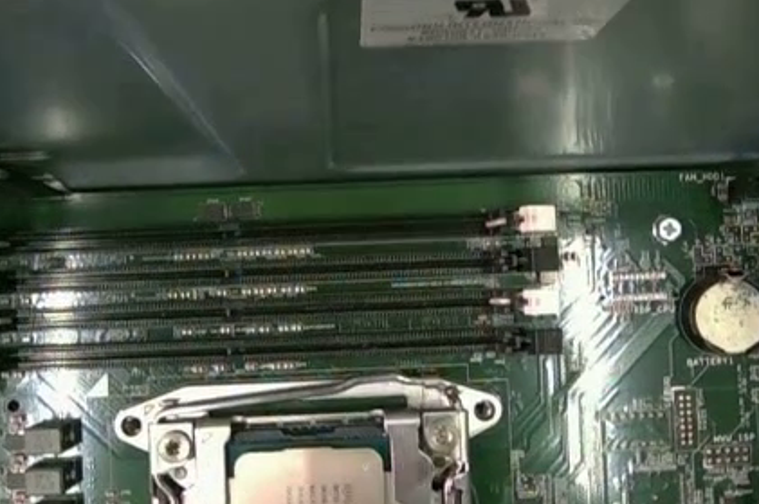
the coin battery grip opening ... 2.3 cm
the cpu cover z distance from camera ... 18.5 cm
